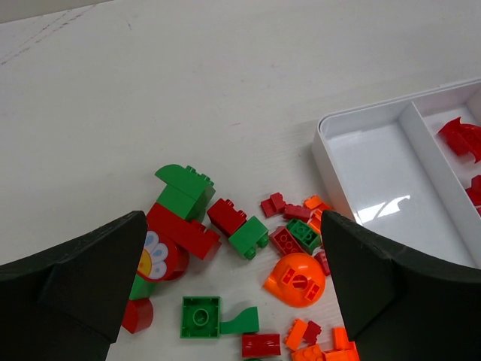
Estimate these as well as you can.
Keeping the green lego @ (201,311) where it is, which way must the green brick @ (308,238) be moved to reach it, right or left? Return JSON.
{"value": "left"}
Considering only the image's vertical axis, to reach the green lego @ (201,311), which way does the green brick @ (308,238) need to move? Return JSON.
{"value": "down"}
